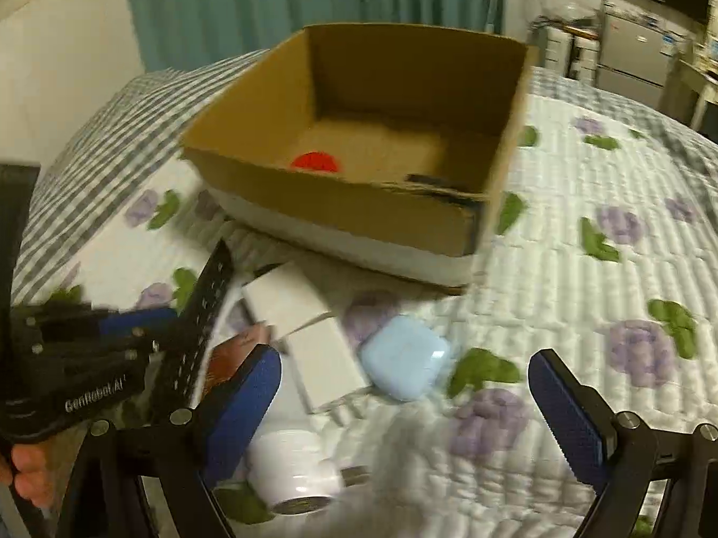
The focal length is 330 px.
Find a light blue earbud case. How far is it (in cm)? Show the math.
Location: (404, 363)
Opposite edges: (377, 387), (433, 330)
Size in pixels = √((433 − 377)² + (387 − 330)²) = 80 px
Real size ≈ 5.0 cm
Distance from the camera = focal length × real size / size in pixels = 330 × 5.0 / 80 = 20.6 cm
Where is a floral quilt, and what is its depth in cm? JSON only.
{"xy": [646, 283], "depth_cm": 17.9}
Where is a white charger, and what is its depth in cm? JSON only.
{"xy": [327, 369], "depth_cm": 19.1}
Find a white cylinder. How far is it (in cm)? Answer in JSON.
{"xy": [295, 470], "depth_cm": 12.3}
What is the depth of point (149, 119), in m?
0.297
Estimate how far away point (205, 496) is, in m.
0.043
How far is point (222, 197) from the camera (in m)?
0.222
